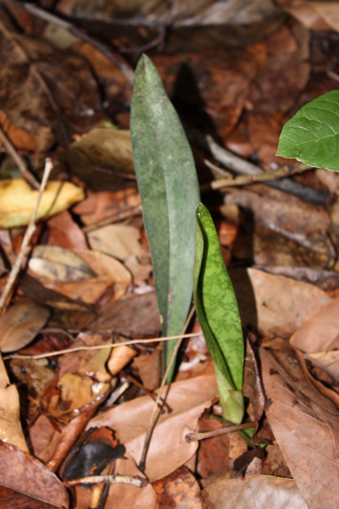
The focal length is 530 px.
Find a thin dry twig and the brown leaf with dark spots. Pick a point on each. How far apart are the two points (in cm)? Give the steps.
Thin dry twig: at (159, 392), depth ~ 26.1 cm
Brown leaf with dark spots: at (252, 383), depth ~ 24.6 cm
Gap across the image ~ 4.4 cm
Depth gap = 26.1 - 24.6 = 1.5 cm
Distance = sqrt(gap across the image**2 + depth gap**2) = sqrt(4.4**2 + 1.5**2) = 4.6 cm
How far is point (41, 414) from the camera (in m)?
0.27
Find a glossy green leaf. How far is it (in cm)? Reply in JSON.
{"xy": [163, 195], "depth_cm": 26.6}
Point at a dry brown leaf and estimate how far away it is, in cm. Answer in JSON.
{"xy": [166, 426], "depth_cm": 26.0}
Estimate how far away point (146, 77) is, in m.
0.26
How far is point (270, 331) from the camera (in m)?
0.29
